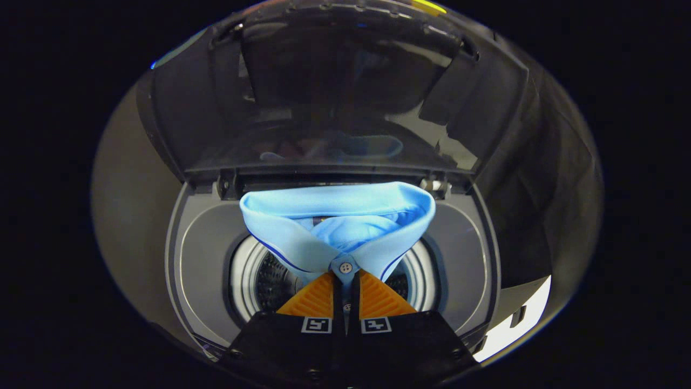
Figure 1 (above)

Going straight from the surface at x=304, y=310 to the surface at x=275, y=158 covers 5.4 in.
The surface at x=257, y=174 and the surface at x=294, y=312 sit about 5.5 in from each other.
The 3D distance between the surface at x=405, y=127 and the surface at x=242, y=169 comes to 6.1 in.
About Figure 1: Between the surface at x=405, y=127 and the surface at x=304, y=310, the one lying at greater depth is the surface at x=405, y=127.
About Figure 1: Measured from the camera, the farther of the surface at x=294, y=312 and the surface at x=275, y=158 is the surface at x=275, y=158.
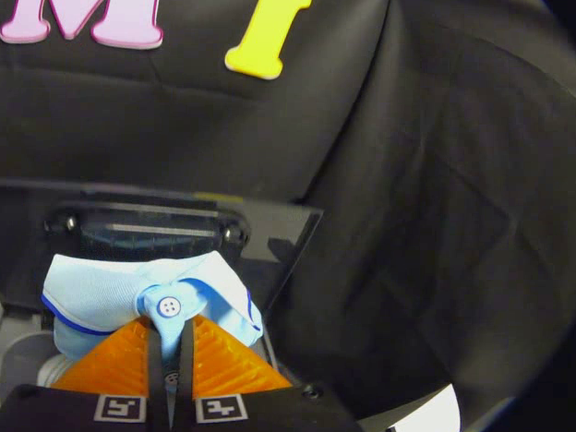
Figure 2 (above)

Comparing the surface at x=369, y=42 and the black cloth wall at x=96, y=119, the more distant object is the surface at x=369, y=42.
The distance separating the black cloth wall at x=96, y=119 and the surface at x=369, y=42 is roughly 30.3 in.
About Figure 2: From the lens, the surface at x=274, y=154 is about 31.5 in away.
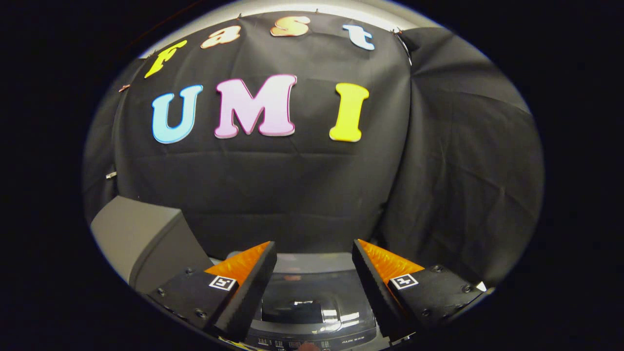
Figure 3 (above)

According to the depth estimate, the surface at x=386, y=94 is 24.1 in from the camera.
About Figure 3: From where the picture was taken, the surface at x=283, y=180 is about 27.4 in away.
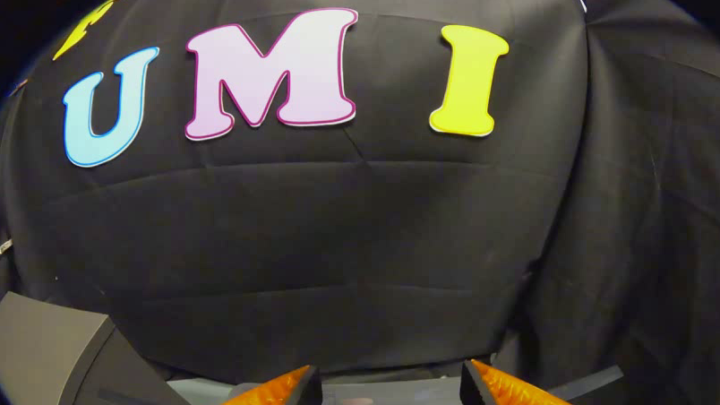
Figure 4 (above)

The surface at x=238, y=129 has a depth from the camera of 21.5 in.
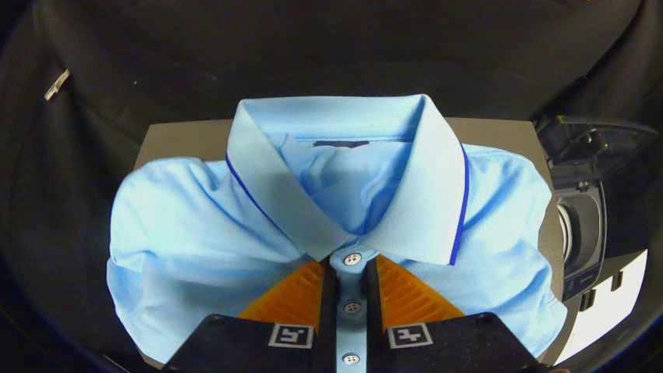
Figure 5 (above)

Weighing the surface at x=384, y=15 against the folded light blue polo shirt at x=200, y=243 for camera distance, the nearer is the folded light blue polo shirt at x=200, y=243.
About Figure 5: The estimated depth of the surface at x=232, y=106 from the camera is 28.0 in.
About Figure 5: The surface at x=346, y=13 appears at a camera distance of 16.8 in.
